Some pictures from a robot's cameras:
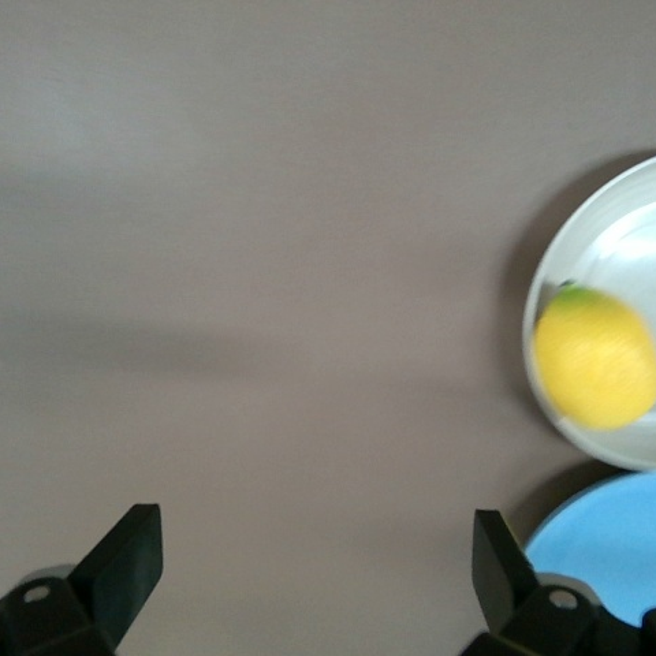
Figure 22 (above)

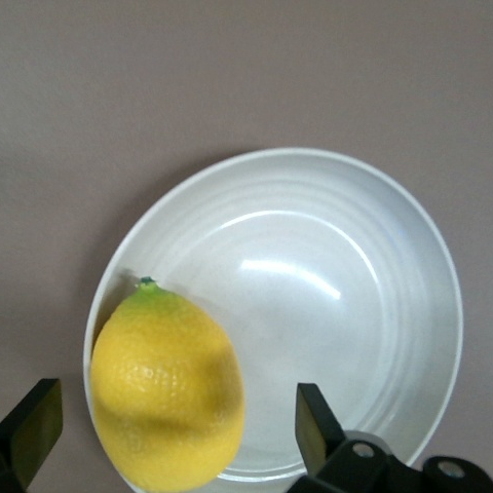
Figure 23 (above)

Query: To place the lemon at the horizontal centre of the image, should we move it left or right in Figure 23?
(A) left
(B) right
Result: (B) right
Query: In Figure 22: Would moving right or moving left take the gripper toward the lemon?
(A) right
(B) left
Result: (A) right
